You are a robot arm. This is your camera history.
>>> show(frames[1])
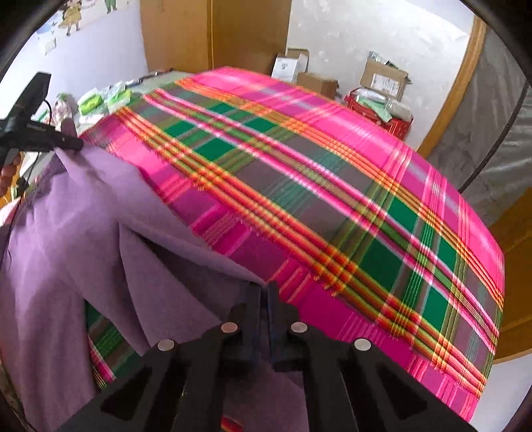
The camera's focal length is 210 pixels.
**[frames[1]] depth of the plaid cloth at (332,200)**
about 18.6 cm

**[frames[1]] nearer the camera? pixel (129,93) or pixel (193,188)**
pixel (193,188)

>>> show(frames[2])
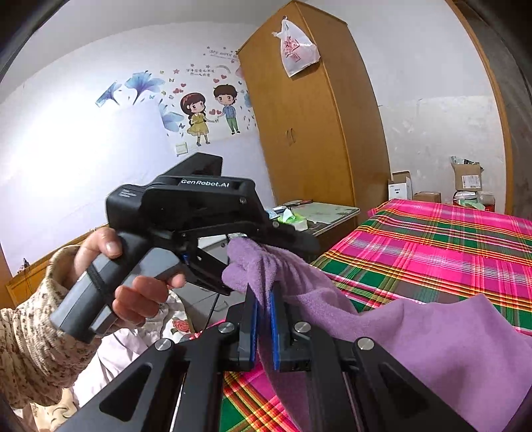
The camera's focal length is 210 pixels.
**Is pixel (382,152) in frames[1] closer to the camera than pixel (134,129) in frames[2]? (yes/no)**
yes

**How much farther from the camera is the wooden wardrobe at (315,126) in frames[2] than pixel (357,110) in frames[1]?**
36.5 cm

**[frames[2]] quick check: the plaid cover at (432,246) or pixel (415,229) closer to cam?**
the plaid cover at (432,246)

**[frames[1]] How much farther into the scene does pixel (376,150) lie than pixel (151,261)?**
about 11.6 cm

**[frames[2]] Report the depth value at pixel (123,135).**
about 105.6 cm

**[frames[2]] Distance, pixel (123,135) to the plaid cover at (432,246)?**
about 166.1 cm

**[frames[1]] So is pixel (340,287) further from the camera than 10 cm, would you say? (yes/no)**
yes

